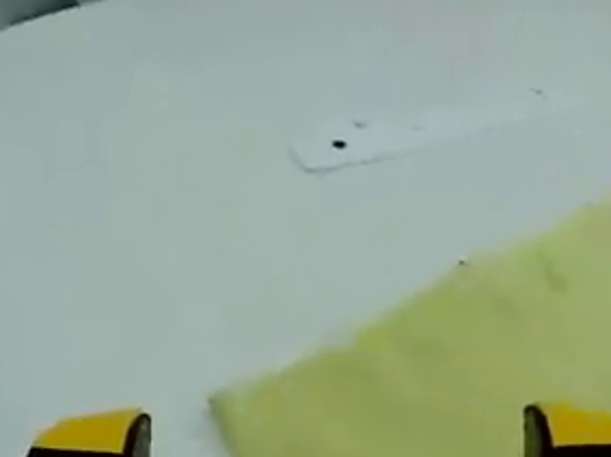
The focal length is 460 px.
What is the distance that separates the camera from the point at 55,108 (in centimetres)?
37.2

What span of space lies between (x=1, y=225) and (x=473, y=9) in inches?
25.73

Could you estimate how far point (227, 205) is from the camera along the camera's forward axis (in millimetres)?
267

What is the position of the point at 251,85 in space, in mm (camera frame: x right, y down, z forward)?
(-48, -125, 387)

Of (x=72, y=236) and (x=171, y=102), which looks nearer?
(x=72, y=236)

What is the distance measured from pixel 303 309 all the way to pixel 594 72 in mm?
471

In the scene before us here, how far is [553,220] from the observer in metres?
0.25

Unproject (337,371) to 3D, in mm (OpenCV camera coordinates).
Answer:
(13, 59, 183)

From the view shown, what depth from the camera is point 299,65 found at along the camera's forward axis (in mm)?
417

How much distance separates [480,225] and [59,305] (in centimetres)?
23.7

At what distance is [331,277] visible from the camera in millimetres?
228

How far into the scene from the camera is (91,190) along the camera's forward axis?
0.28 metres

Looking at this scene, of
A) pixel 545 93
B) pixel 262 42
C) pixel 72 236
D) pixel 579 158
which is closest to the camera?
pixel 72 236

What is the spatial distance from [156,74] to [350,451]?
1.255 ft

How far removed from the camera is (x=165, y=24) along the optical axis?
0.53 meters

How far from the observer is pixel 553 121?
34.6cm

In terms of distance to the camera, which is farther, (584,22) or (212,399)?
(584,22)

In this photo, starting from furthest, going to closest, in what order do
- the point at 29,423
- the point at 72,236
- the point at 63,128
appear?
the point at 63,128, the point at 72,236, the point at 29,423

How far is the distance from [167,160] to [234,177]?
5.4cm

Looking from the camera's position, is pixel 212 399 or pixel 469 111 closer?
pixel 212 399

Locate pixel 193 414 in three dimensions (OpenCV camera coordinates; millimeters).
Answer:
(-47, 77, 174)

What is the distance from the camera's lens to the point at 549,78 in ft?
1.36

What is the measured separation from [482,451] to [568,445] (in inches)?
3.23
